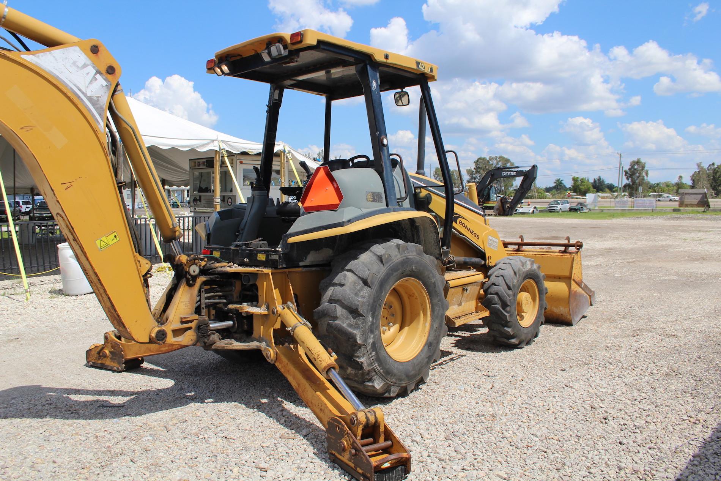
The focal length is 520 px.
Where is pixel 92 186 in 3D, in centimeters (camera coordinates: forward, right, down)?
(314, -163, -33)

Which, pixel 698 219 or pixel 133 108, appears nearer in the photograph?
pixel 133 108

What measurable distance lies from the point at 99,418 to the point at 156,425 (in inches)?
18.6

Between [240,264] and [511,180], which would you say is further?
[511,180]

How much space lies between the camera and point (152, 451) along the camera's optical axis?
3.22 m

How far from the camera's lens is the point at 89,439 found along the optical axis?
338cm

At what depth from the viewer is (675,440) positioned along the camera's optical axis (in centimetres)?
344

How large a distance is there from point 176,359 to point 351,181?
2.64 m

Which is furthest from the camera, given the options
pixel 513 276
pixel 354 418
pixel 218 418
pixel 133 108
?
pixel 133 108

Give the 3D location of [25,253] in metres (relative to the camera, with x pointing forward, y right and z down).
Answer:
(12.09, -7.83, 0.29)

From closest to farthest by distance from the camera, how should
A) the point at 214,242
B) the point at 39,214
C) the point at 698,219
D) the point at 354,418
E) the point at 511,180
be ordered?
the point at 354,418
the point at 214,242
the point at 511,180
the point at 39,214
the point at 698,219

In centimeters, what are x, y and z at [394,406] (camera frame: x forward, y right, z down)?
(399, 26, 128)

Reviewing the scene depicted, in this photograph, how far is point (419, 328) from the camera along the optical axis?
440 cm

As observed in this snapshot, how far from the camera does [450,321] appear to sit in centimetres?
534

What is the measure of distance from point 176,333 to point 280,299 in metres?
0.77

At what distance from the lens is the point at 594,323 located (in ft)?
22.2

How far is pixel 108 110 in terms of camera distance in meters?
3.39

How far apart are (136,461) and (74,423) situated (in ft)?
2.83

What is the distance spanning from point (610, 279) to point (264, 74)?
27.6ft

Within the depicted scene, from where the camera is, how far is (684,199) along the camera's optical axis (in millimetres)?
49344

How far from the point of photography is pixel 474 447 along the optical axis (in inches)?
131

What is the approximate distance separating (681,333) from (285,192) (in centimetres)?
491

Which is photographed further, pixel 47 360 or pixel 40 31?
pixel 47 360
